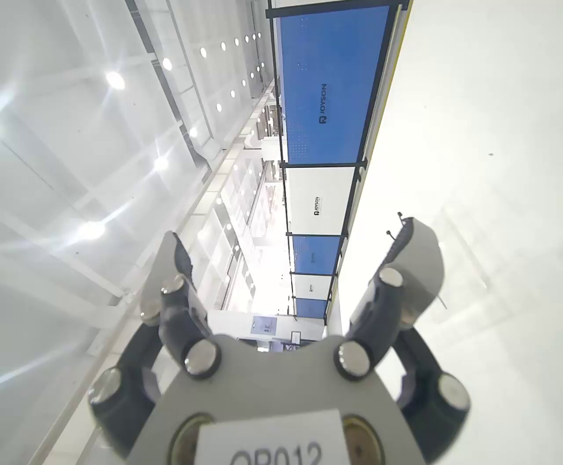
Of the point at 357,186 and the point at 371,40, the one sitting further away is the point at 357,186.
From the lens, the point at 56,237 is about 2.4 meters away.
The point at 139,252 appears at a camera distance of 3.6 meters.
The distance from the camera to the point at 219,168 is 5.2 meters.
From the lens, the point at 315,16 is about 1.6 meters away.
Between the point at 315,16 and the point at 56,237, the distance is 3.7 meters.
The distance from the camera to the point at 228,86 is 4.9 meters.
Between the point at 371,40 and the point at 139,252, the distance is 4.5 meters.
